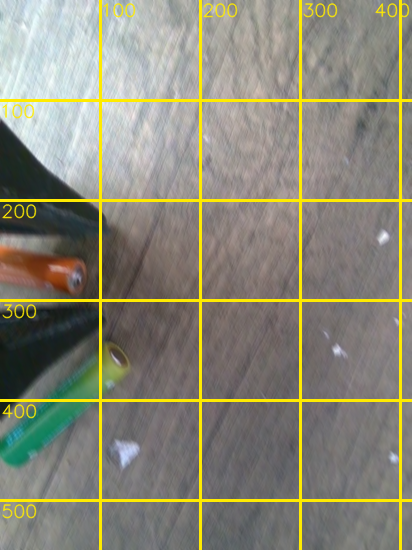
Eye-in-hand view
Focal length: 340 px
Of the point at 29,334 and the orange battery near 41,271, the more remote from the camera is the orange battery near 41,271.
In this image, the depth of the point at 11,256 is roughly 3.6 in.
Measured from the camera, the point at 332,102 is 3.6 in away.
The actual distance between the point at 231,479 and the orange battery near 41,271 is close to 3.1 in.
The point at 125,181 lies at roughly 3.8 in from the camera.
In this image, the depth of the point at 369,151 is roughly 3.5 in.
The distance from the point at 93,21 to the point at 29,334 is 3.7 in.
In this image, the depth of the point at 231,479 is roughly 3.7 in.
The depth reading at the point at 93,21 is 3.8 in.
